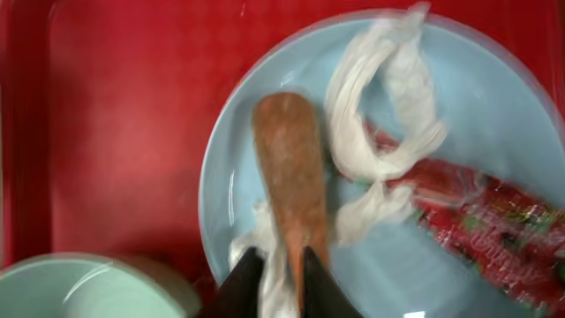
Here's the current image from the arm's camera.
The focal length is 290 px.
Prompt: what is distance of the light-blue plate located at 494,159 to the camera
(Unit: centimeters)
Response: about 15.2cm

Prompt: what is distance of the red wrapper located at 494,220 to the camera
(Unit: centimeters)
Response: about 14.2cm

Prompt: what is distance of the pale-green bowl located at 61,287 to the camera
(Unit: centimeters)
Response: about 14.6cm

Prompt: what is distance of point 125,50 to the camera
(Unit: centimeters)
Response: about 16.4cm

